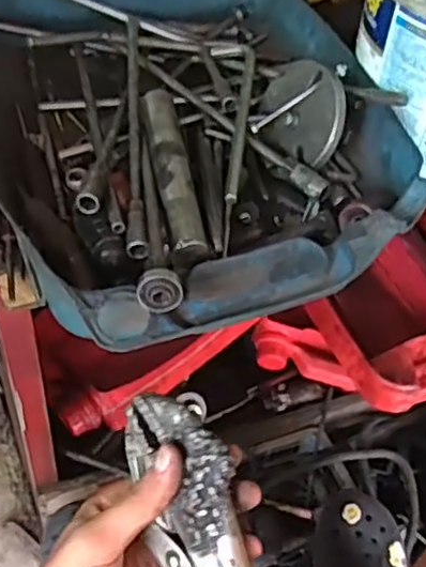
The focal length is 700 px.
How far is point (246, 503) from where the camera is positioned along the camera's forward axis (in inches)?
13.83

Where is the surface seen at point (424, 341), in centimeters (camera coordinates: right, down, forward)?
(28.7, 8.0, 96.2)

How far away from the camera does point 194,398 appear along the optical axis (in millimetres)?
992

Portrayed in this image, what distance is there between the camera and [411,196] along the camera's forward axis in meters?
0.598

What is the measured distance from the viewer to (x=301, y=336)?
3.435 ft

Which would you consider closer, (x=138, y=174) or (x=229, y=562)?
(x=229, y=562)

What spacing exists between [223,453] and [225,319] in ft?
0.620

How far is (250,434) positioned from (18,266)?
573 millimetres

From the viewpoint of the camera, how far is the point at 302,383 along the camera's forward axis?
1.056m

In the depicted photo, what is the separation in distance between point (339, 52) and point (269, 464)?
0.573 m

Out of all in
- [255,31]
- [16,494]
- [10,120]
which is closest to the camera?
[10,120]

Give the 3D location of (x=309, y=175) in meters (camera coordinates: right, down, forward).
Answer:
(0.085, -0.093, 0.629)

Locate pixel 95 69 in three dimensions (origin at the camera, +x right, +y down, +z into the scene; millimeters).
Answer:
(-132, -239, 801)

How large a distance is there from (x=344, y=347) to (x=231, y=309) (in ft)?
1.673

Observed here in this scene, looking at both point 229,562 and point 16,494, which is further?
point 16,494

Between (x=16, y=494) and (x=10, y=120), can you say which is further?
(x=16, y=494)

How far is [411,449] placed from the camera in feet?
3.745

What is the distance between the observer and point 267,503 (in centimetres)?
95.8

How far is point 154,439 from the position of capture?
358 mm

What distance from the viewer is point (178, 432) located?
13.75 inches

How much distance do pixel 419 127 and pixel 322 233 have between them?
0.499ft

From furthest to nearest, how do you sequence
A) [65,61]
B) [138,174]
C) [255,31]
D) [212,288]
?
[255,31] → [65,61] → [138,174] → [212,288]
